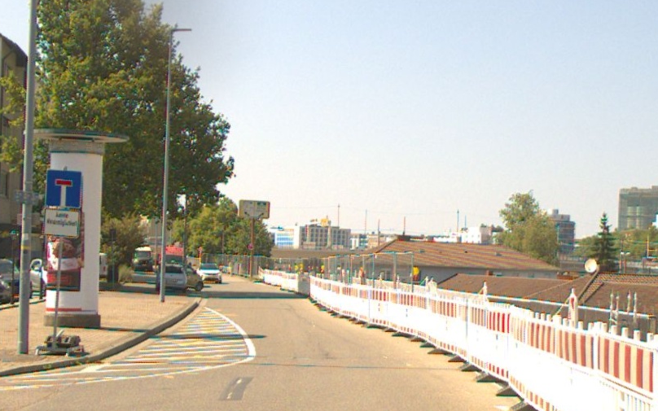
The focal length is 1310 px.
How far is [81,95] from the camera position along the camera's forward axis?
7372 cm

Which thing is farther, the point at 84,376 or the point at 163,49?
the point at 163,49

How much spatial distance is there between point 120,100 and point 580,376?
58.4 m

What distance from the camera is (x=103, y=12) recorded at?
227ft

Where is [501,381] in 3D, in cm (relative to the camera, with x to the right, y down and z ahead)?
(248, 241, 1880)

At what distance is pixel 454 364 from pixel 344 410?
7974 millimetres

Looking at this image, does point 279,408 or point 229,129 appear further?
point 229,129

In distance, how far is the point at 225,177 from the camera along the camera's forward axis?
71344mm

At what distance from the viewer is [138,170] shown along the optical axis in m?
67.2

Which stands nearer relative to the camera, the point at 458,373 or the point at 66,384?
the point at 66,384

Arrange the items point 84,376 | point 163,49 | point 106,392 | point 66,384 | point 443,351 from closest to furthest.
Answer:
point 106,392, point 66,384, point 84,376, point 443,351, point 163,49

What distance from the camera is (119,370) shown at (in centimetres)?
2035

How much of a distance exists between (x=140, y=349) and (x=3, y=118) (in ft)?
159

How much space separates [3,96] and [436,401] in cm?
5941

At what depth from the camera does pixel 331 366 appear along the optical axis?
70.8 ft

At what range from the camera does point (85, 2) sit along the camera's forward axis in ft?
231

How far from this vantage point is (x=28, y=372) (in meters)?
20.4

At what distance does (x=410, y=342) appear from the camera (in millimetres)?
28786

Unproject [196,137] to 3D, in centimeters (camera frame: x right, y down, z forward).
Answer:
(-720, -351, 7256)

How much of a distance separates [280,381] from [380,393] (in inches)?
85.7

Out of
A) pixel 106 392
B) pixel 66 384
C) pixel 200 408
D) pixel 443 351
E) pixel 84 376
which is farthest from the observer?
pixel 443 351

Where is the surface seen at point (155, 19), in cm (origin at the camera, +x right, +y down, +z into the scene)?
(-964, -982, 7413)

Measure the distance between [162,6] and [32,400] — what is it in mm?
59977
